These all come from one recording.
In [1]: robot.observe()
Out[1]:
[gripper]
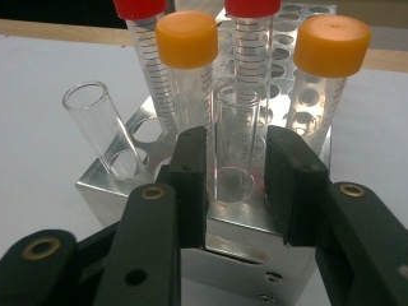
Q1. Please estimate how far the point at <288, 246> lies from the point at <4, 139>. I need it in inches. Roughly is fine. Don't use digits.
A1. eleven inches

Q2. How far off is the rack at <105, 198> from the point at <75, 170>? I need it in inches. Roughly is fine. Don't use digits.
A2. five inches

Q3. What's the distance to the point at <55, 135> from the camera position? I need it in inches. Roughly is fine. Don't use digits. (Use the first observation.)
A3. ten inches

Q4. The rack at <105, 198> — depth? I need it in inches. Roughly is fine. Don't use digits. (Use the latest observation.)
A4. five inches

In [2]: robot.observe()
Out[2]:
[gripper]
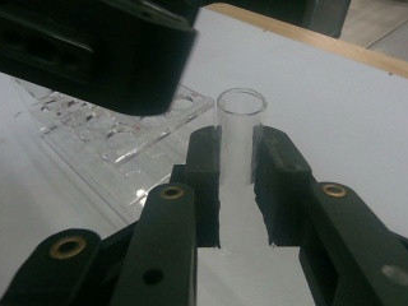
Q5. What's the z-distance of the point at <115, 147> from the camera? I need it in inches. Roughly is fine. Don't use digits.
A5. six inches

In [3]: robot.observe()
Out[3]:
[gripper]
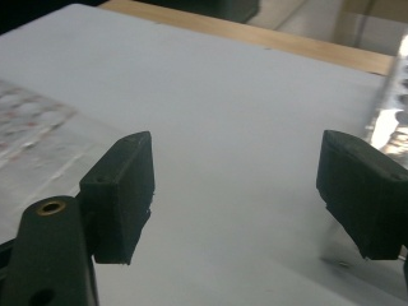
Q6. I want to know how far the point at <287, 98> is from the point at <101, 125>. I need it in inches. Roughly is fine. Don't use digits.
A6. eight inches

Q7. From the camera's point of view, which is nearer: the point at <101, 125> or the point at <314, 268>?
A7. the point at <314, 268>

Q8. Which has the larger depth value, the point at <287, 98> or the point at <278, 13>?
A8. the point at <278, 13>

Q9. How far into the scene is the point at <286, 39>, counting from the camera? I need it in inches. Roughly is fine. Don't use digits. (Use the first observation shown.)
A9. eight inches

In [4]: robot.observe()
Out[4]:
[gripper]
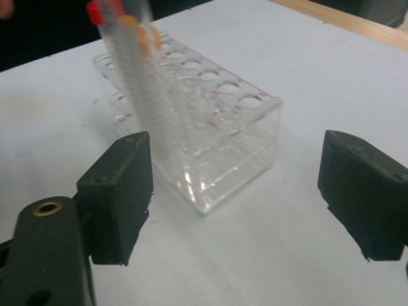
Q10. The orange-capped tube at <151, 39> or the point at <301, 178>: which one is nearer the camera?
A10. the orange-capped tube at <151, 39>

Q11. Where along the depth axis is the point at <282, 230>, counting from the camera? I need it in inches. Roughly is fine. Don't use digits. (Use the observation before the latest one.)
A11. eight inches

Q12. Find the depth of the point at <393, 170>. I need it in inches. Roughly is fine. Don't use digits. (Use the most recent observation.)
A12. three inches

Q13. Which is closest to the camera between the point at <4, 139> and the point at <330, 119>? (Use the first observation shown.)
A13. the point at <330, 119>

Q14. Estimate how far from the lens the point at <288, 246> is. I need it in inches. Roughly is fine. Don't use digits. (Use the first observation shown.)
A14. four inches

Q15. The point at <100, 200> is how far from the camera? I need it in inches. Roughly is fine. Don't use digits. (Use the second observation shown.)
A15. nine inches

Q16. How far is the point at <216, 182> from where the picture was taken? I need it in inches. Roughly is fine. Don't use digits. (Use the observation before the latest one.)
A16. ten inches

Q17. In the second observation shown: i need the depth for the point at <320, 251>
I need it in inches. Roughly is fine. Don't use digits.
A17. three inches

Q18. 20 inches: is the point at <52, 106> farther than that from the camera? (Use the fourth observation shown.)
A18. no

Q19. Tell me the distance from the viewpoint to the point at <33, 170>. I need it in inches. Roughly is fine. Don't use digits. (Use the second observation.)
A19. nine inches

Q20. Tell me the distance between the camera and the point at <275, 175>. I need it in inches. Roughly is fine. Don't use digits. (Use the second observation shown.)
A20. three inches

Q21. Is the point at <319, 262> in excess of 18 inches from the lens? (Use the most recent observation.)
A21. no

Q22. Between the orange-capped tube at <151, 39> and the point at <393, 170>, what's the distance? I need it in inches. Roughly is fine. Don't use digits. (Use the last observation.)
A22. six inches

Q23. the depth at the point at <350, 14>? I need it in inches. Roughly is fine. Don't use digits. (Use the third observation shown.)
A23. fifty-one inches

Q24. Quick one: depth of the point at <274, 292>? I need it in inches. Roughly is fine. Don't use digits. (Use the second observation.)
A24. seven inches

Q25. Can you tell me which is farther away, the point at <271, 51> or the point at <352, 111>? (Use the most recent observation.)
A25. the point at <271, 51>

